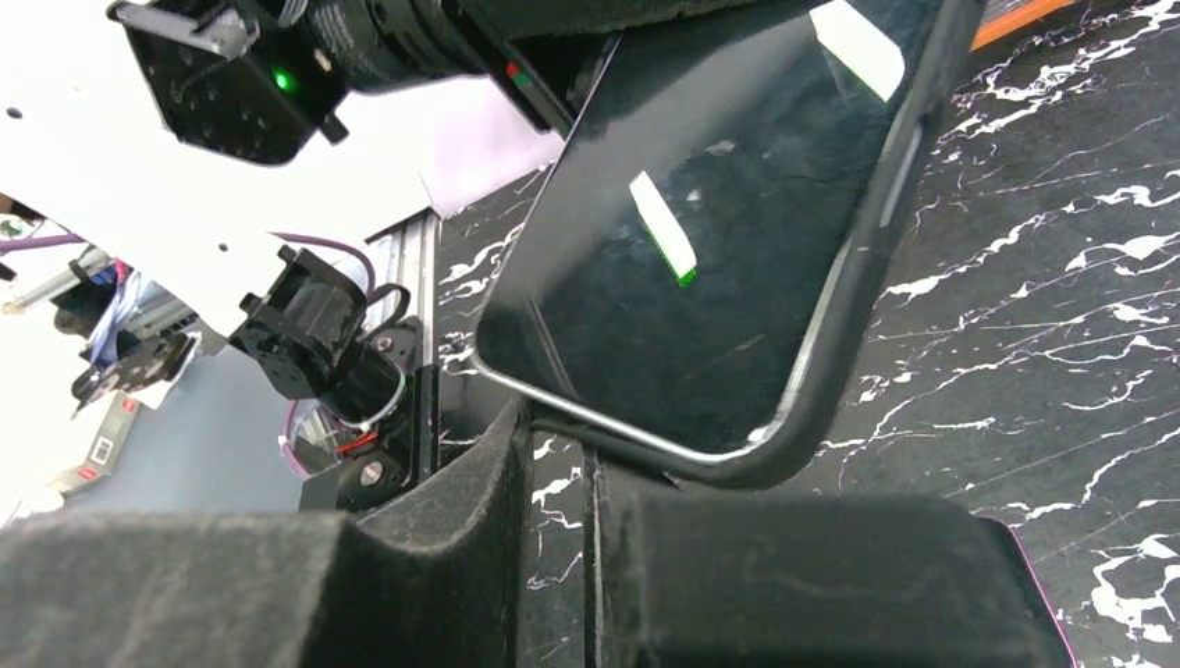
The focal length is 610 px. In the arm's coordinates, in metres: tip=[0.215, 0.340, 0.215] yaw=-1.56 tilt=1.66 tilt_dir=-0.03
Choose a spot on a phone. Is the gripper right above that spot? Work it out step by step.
Phone: pixel (678, 306)
Going straight down, the gripper lands at: (747, 657)
Error right in the image ≈ 0.042 m (measured parallel to the ground, though from here the point appears left of the landing spot)
Error up in the image ≈ -0.023 m (measured parallel to the ground, though from here the point appears above the landing spot)
Image right, in the arm's axes = (cos(yaw), sin(yaw)) = (cos(-1.56), sin(-1.56)) = (0.011, -1.000)
Image up, in the arm's axes = (-sin(yaw), cos(yaw)) = (1.000, 0.011)
Move = error right × image right + error up × image up = 0.042 × (0.011, -1.000) + (-0.023) × (1.000, 0.011) = (-0.023, -0.042) m
New position = tip + move = (0.215, 0.340) + (-0.023, -0.042) = (0.192, 0.298) m
Distance to move = √((-0.023)² + (-0.042)²) = 0.048 m
Lined up (within 0.02 m)? 0.048 ≥ 0.02, so no
